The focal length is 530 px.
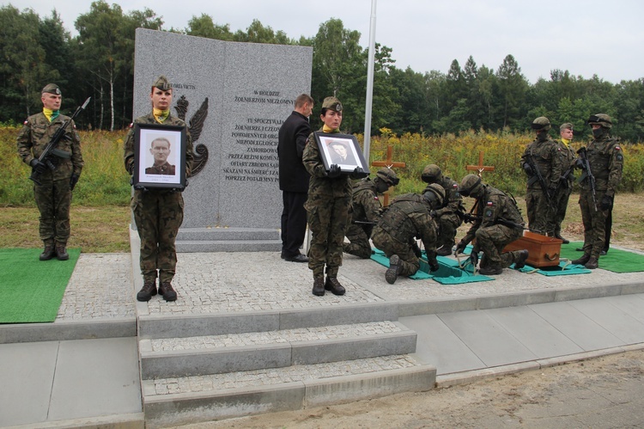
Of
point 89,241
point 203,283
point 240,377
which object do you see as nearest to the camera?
point 240,377

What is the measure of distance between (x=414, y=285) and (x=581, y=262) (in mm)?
3350

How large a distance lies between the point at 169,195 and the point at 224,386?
1803 millimetres

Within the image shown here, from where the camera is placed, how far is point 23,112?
126ft

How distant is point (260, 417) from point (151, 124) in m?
2.63

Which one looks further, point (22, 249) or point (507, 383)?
point (22, 249)

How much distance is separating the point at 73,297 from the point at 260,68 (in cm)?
415

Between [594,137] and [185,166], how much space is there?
22.1ft

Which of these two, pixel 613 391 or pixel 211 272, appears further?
pixel 211 272

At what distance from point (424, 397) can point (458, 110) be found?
55.9m

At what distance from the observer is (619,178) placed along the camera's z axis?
7.82 metres

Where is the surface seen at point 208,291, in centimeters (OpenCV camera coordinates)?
(-114, 78, 531)

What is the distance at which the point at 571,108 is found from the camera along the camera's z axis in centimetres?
4947

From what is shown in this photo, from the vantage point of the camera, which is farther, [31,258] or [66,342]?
[31,258]

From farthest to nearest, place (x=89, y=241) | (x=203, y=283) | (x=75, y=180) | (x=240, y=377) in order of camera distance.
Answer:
(x=89, y=241) > (x=75, y=180) > (x=203, y=283) > (x=240, y=377)

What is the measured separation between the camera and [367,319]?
16.9ft

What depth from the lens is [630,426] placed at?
4035mm

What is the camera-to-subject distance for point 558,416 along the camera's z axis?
4219 millimetres

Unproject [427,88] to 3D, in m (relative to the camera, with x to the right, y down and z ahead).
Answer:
(14.22, -16.95, 71.31)

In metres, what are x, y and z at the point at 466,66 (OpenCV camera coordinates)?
(17.31, -17.66, 63.09)

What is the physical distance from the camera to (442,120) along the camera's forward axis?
190ft

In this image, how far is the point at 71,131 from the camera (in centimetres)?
662

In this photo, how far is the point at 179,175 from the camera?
4734 millimetres
